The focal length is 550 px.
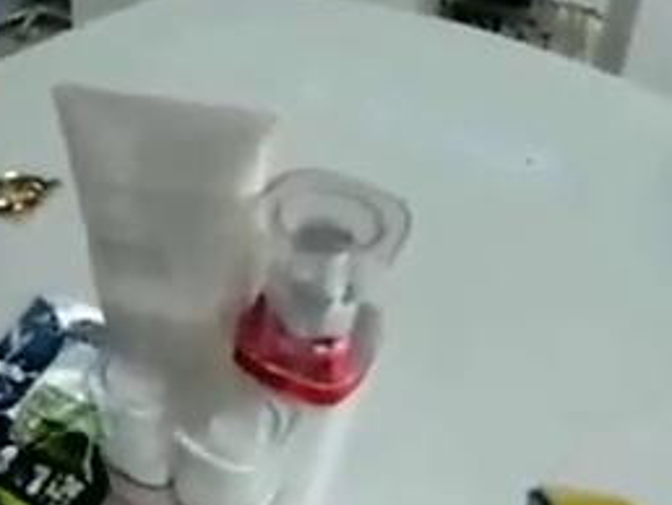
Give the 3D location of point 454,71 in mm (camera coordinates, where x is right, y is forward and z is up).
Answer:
(183, 767, 262)

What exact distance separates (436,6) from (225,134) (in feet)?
9.328

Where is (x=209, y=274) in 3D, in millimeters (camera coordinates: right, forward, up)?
(-35, 148, -6)

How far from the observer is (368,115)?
58.9 cm

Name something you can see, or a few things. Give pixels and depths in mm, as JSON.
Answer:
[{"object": "green packet", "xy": [6, 433], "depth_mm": 229}, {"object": "table", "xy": [553, 292], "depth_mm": 395}, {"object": "upright tube", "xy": [157, 298], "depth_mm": 153}]

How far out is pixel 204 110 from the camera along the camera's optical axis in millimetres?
127

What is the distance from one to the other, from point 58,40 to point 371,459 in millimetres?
770

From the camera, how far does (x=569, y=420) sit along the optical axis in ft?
0.986

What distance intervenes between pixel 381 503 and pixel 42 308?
0.229 meters

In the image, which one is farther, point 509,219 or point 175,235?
point 509,219

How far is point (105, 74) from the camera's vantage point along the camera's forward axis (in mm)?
615

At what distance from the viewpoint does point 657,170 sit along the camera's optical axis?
0.627 meters

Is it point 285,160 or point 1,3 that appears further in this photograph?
point 1,3

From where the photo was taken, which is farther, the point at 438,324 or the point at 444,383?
the point at 438,324

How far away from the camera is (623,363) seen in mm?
346

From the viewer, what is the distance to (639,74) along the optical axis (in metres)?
2.276

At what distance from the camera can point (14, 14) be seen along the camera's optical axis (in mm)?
2840

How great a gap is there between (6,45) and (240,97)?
2.932m
